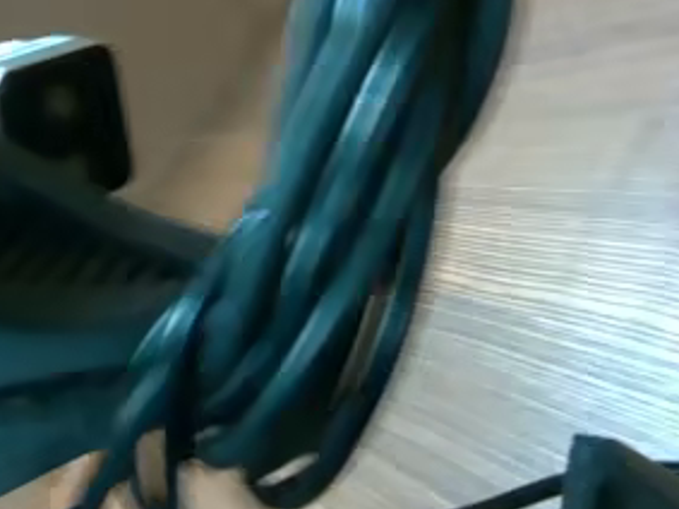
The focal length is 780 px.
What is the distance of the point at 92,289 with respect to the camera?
11.7 cm

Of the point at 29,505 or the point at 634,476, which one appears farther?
the point at 29,505

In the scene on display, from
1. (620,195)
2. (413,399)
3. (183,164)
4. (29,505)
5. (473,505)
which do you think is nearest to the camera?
(473,505)

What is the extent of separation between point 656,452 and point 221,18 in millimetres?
732

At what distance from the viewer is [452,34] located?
0.256 feet

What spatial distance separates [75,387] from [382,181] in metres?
0.06

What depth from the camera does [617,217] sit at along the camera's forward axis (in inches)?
12.90

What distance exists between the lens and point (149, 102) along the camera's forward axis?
85.0 cm

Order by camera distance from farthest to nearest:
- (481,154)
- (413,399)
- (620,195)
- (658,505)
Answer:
(481,154)
(413,399)
(620,195)
(658,505)

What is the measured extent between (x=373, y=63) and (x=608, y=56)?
0.34 meters

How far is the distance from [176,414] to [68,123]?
0.12 m

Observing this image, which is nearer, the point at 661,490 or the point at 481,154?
the point at 661,490

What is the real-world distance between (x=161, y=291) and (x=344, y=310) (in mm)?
45

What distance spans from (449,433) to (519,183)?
127mm

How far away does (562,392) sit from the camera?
0.30m

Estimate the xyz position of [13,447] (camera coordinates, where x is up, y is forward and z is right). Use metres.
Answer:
(-0.028, 0.111, -0.047)

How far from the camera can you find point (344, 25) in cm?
7.9

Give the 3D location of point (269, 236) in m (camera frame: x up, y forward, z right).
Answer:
(0.002, 0.085, -0.008)

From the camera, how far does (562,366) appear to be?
0.31 m

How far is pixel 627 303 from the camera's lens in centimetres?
30.3

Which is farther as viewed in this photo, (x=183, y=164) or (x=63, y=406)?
(x=183, y=164)

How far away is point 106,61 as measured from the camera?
0.649 feet

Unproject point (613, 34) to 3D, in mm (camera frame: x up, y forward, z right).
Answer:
(110, 391, 136)
